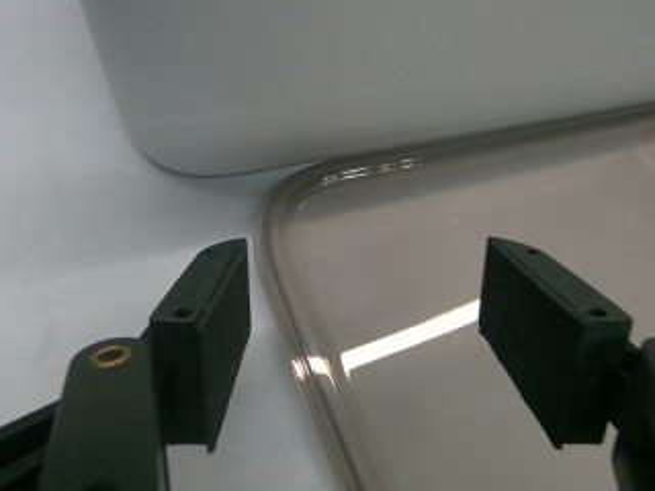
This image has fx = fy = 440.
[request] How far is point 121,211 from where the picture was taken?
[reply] 5.6 inches
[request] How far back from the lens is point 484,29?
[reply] 5.4 inches
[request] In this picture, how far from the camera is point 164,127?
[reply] 5.2 inches
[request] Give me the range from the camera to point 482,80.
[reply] 6.3 inches
